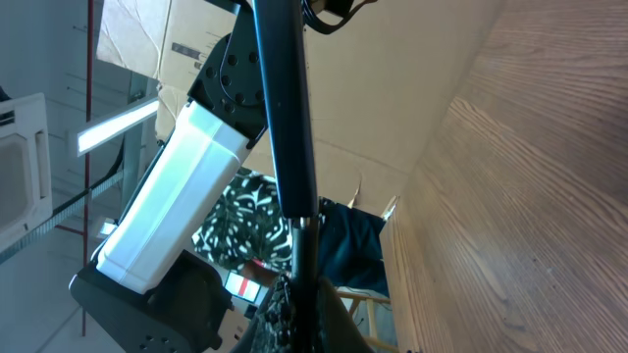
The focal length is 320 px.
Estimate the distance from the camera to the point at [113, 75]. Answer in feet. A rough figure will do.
11
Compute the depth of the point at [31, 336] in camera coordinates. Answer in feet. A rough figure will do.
12
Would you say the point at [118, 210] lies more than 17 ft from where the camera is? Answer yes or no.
No.
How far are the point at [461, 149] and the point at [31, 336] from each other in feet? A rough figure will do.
16
